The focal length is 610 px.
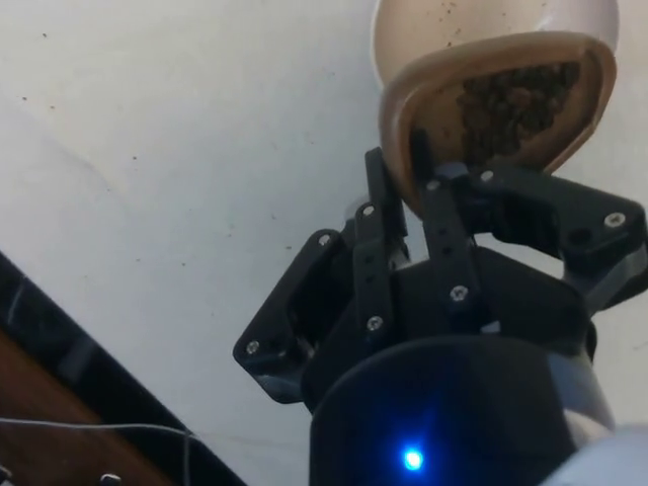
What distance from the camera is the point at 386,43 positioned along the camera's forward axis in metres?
0.337

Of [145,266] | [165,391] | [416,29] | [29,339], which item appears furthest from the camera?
[29,339]

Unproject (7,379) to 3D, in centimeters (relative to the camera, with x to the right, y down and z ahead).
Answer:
(-44.3, 17.4, 86.4)

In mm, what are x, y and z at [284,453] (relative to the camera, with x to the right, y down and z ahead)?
(-52, 247, 768)

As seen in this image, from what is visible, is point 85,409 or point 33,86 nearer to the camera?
point 33,86

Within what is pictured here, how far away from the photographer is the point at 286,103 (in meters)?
0.417

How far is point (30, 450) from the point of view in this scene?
3.343 ft

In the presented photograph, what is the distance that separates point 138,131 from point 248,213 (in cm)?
10.3

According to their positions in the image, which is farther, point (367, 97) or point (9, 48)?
point (9, 48)

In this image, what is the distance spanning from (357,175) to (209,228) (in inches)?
5.72

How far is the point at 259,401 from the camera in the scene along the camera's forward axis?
0.695m

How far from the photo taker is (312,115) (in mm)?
419

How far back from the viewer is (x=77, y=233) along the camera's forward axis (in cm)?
55.9

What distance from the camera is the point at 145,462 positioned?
966 mm

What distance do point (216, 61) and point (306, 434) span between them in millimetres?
464

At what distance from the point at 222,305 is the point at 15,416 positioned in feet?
1.758

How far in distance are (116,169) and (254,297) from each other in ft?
0.542

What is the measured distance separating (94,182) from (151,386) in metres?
0.302

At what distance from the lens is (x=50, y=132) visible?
1.576 ft

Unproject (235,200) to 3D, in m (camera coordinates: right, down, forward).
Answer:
(-0.072, -0.042, 0.489)

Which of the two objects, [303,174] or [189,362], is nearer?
[303,174]

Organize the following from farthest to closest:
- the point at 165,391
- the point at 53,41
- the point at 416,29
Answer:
the point at 165,391 > the point at 53,41 > the point at 416,29

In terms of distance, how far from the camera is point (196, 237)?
52.9 centimetres
